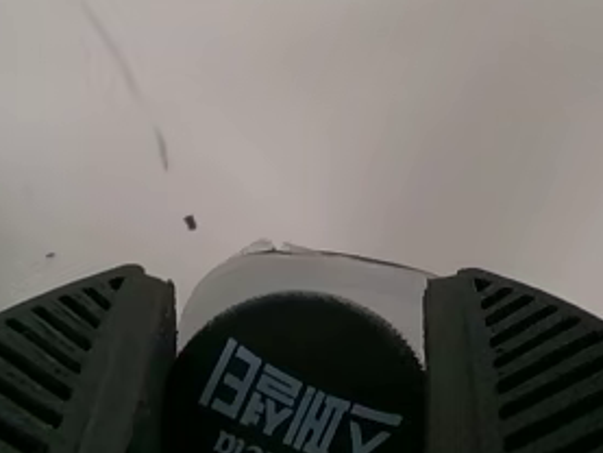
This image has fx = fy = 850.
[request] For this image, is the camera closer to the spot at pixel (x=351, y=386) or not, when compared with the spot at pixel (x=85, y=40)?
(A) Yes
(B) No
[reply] (A)
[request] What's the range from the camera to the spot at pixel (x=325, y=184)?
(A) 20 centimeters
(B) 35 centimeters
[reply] (B)
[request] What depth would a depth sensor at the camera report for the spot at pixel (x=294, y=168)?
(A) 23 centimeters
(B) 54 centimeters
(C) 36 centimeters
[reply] (C)
